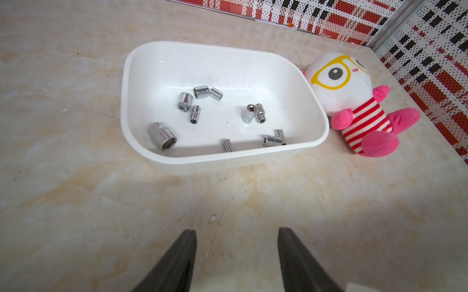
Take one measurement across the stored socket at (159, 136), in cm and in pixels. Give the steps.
Real span ≈ 2.4 cm
Edges: (153, 142), (169, 129)
Span in pixels = √((169 - 153)² + (142 - 129)²) = 21 px
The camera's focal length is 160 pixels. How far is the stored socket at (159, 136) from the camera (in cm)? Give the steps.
Depth = focal length × real span / span in pixels = 160 × 2.4 / 21 = 18.3 cm
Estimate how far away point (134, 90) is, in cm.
18.5
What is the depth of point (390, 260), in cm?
22.6
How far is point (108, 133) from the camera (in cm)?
20.5
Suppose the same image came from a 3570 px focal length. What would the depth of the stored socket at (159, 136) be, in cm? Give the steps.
Depth = focal length × real span / span in pixels = 3570 × 2.4 / 21 = 408.0 cm
